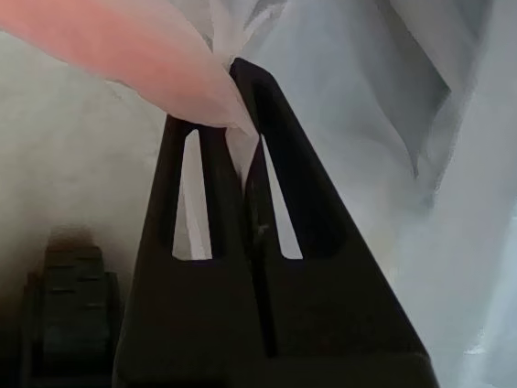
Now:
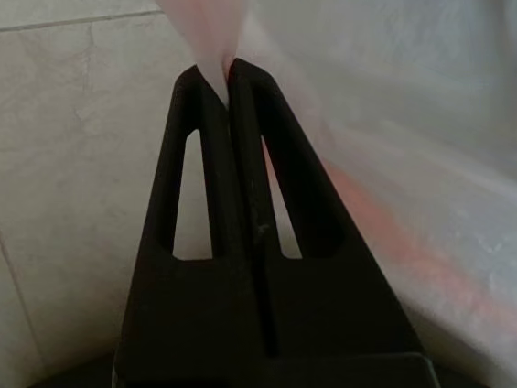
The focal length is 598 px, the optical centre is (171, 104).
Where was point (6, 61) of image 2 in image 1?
out of view
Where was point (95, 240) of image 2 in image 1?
out of view
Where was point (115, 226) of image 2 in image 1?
out of view
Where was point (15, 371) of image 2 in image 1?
out of view
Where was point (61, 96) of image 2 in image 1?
out of view
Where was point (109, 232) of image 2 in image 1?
out of view
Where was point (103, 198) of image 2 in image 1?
out of view
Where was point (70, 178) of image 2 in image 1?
out of view
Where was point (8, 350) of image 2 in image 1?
out of view
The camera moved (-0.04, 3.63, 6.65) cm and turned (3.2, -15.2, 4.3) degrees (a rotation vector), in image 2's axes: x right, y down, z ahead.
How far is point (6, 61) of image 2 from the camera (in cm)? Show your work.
Match in image 1: out of view, so can't triangulate
Depth ≈ 42.7 cm
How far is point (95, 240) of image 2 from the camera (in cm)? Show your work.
Match in image 1: out of view, so can't triangulate
Depth ≈ 50.4 cm
